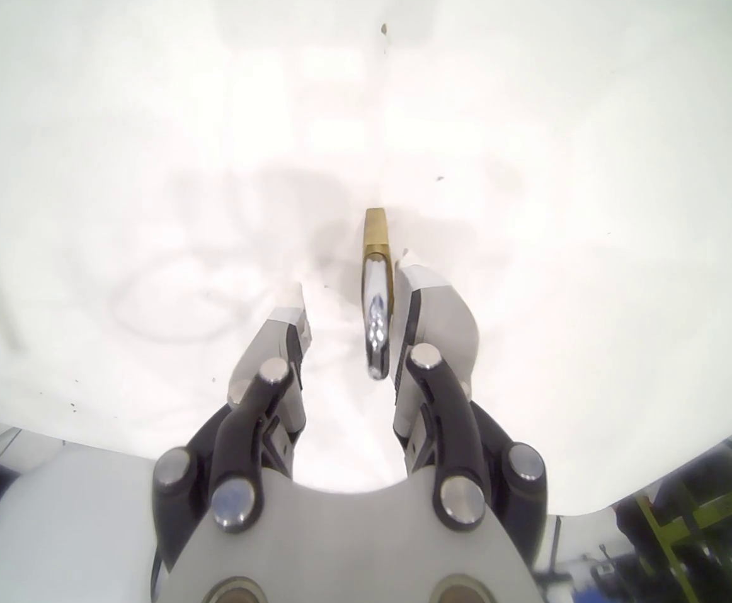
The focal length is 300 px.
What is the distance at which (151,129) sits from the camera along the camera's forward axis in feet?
0.356

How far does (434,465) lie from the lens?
67 mm

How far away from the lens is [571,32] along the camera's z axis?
0.092m

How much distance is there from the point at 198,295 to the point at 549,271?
0.179 metres

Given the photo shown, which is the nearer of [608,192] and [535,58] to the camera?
[535,58]

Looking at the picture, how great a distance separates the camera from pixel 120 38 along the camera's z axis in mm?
91

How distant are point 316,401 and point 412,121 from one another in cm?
18.1

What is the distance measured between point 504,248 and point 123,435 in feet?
1.053

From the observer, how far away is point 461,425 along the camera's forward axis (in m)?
0.071

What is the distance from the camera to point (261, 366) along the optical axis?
8.7cm

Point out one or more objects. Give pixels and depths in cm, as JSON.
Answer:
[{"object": "lock", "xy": [377, 285], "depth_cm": 9.7}]

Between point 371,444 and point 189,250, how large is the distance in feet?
0.653

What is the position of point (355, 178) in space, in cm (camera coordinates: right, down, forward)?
(-0.4, -5.0, 12.2)

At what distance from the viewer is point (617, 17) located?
0.089 m

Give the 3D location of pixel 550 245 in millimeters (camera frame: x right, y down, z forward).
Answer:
(86, -26, 141)

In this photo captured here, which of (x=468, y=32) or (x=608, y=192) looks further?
(x=608, y=192)

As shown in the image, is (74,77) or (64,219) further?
(64,219)

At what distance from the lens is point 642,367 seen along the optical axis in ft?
0.633
